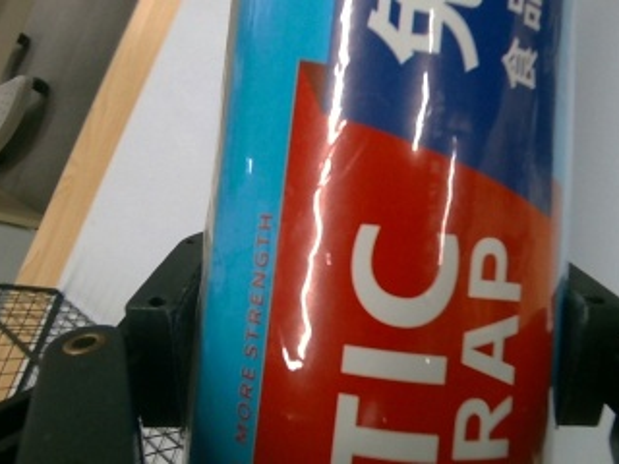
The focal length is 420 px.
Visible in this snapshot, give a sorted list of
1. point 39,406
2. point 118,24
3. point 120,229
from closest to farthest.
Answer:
point 39,406 → point 120,229 → point 118,24

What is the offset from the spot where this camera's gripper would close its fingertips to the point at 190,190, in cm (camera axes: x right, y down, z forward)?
(-9.9, -3.9, 20.2)

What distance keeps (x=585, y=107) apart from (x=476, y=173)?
190 mm

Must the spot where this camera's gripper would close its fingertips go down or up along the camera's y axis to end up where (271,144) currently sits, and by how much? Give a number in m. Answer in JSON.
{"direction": "up", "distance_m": 0.021}

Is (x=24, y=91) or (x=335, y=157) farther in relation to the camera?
(x=24, y=91)

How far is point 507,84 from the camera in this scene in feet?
0.205

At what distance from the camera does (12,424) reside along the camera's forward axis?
6.4 cm

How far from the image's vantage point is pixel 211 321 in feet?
0.227

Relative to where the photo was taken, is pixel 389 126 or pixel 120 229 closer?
pixel 389 126

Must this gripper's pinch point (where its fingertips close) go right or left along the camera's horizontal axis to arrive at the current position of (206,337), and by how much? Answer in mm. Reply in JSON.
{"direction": "left", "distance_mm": 27}

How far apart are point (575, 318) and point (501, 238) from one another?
0.026 meters

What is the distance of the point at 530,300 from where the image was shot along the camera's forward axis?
0.213 feet

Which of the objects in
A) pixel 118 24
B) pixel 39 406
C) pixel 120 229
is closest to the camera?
pixel 39 406

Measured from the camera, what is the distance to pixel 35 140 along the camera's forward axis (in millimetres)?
1380

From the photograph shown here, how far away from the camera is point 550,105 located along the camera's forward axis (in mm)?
66

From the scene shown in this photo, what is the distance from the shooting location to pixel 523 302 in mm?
64

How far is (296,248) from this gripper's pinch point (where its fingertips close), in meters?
0.053

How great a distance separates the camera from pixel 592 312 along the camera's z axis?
71 millimetres

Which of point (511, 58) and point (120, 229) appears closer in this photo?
point (511, 58)

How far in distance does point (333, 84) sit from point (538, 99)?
0.032 m

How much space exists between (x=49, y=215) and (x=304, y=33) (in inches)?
17.45

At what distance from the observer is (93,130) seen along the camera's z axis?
0.416 metres

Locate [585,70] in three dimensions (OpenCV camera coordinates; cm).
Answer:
(13.9, -8.1, 20.9)

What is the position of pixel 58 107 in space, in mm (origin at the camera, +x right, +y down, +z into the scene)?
(-811, -404, 1355)

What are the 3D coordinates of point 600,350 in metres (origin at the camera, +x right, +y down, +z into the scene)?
(0.051, 0.021, 0.073)

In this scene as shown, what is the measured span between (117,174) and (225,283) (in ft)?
1.092
